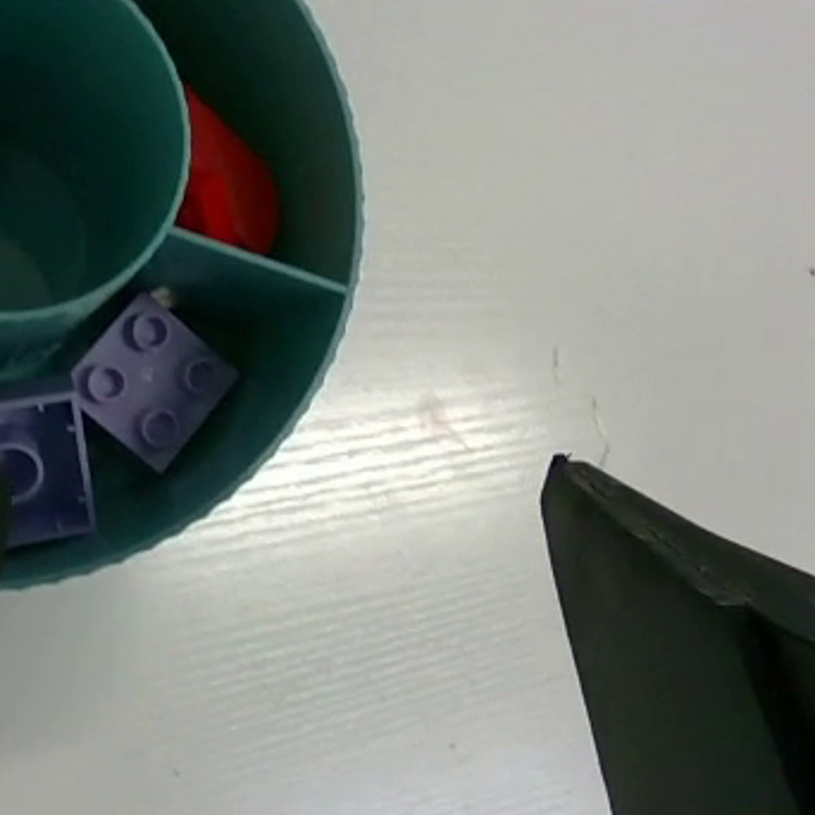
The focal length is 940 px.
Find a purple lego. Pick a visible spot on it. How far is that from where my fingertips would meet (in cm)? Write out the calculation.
Where the fingertips would meet: at (272, 484), depth: about 14.9 cm
Purple lego: at (148, 380), depth: about 22.1 cm
Ahead = object depth - fingertip depth = 22.1 - 14.9 = 7.2 cm
Right of the fingertips: about -3.2 cm
Down from the fingertips: about -1.6 cm
Straight-line distance = sqrt(ahead^2 + right^2 + down^2) = sqrt(7.2^2 + (-3.2)^2 + (-1.6)^2) = 8.0 cm
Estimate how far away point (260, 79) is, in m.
0.212
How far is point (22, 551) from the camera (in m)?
0.192
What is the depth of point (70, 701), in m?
0.250
